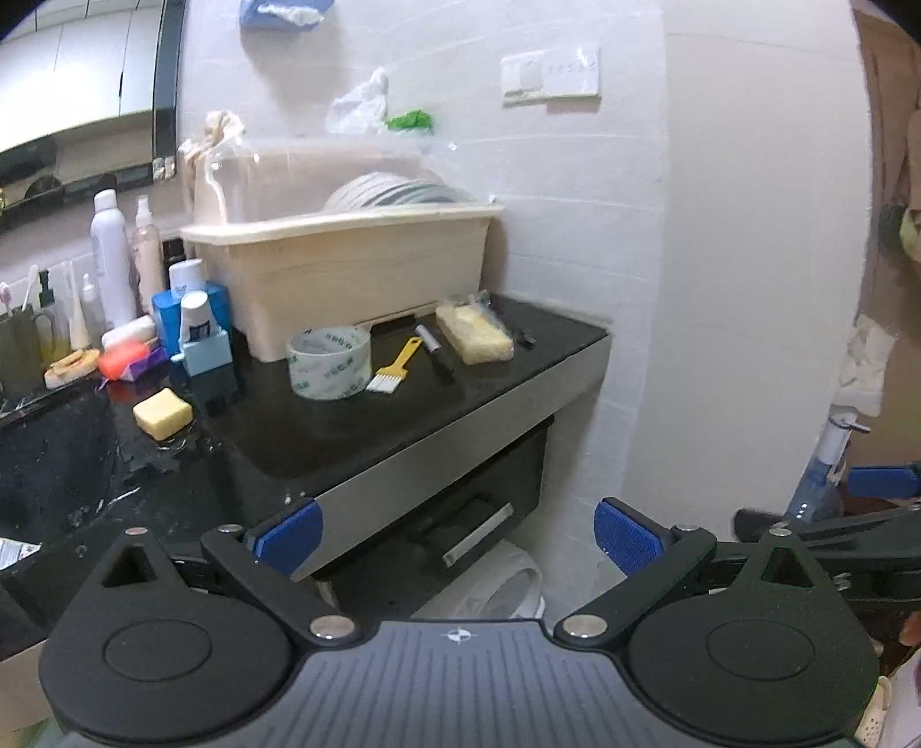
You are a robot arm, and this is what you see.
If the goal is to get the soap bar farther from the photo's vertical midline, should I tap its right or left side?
right
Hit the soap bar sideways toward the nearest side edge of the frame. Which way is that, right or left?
left
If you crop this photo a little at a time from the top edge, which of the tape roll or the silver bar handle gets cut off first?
the tape roll
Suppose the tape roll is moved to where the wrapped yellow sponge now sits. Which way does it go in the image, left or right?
right
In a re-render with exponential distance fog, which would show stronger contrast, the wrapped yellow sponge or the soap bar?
the soap bar
